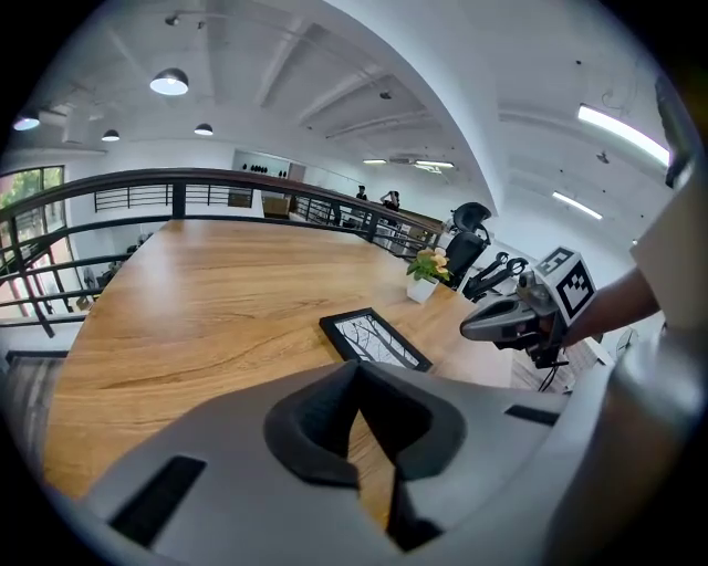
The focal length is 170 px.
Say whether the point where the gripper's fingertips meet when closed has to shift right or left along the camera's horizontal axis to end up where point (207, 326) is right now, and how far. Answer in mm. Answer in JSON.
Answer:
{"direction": "left", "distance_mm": 206}

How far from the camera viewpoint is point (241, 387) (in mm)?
135

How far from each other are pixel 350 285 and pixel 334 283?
0.039m

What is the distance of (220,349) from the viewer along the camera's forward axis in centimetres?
16.0

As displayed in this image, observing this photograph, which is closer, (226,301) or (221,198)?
(226,301)

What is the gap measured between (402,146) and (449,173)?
5.124ft

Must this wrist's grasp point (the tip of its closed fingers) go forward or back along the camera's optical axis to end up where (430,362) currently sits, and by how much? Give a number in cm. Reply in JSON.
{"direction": "forward", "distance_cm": 12.4}

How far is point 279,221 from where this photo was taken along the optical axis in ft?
2.681

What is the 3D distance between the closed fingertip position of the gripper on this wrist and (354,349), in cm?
11.8

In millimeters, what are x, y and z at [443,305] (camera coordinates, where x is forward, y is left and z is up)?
(470, -268, -74)

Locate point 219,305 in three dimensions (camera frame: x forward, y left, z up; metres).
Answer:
(0.217, 0.210, -0.038)

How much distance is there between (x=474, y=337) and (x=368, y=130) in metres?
5.580

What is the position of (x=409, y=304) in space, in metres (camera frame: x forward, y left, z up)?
(0.412, -0.141, -0.059)

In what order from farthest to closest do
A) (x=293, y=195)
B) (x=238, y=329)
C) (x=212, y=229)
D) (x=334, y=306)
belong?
(x=293, y=195)
(x=212, y=229)
(x=334, y=306)
(x=238, y=329)

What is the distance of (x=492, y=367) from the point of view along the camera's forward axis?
0.265 metres

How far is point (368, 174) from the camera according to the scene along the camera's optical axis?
5.490 meters

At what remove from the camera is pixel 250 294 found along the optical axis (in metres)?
0.265

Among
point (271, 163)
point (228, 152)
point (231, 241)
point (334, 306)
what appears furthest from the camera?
point (271, 163)

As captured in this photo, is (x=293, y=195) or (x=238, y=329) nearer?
(x=238, y=329)

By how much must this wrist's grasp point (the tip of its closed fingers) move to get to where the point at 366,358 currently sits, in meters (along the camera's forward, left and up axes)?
(0.101, -0.008, -0.050)

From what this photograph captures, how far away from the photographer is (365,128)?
366.1 cm

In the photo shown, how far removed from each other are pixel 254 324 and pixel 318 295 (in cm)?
13.8

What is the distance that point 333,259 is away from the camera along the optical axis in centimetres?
53.8

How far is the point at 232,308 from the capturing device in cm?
22.2

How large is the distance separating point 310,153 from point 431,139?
3832 millimetres

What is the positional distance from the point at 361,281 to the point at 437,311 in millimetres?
225

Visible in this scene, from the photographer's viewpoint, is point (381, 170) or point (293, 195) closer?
point (293, 195)
